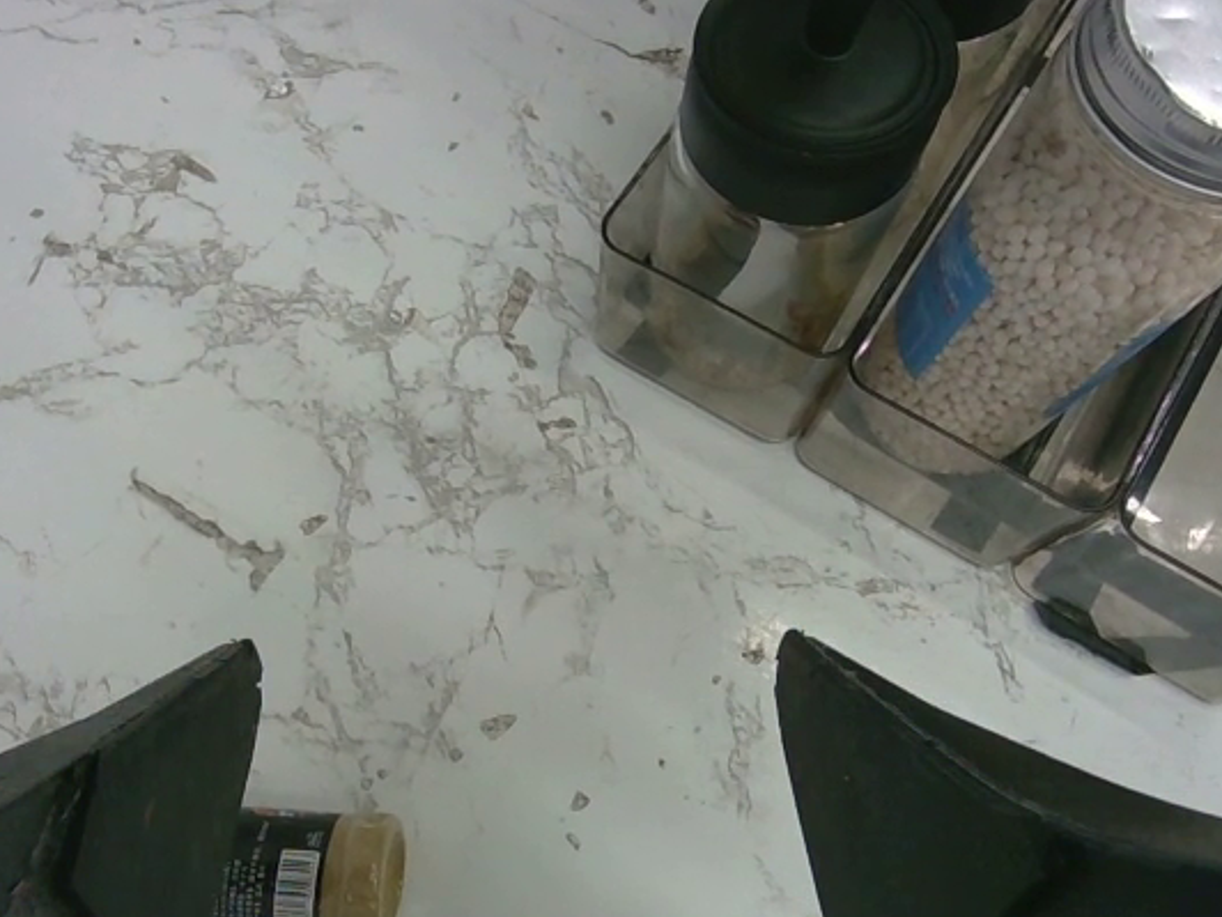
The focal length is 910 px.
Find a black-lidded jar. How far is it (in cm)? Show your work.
Position in the image: (800, 139)
Opposite edges: (683, 94), (903, 187)
Size in pixels = √((903 − 683)² + (187 − 94)²) = 239 px
True size ≈ 5.7 cm
Depth = focal length × true size / size in pixels = 910 × 5.7 / 239 = 21.7 cm
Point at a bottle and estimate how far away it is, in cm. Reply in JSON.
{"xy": [311, 881], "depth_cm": 23.3}
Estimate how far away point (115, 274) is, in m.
0.328
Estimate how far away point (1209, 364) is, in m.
0.304
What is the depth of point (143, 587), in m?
0.295
